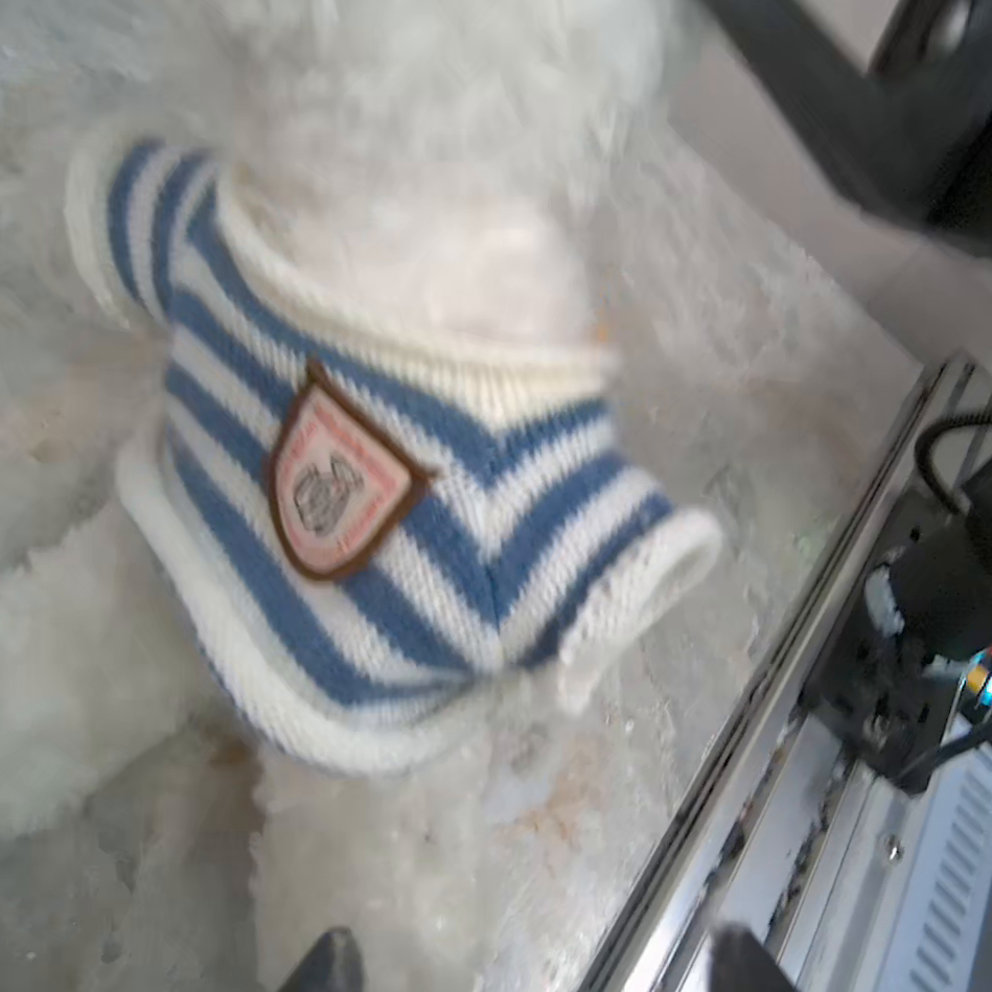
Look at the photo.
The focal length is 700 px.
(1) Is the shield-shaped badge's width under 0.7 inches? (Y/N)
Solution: N
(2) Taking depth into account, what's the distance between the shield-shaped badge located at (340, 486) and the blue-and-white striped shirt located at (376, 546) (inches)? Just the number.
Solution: 0.5
